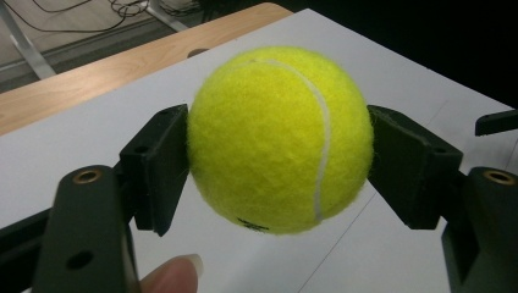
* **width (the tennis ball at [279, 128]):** 65 mm
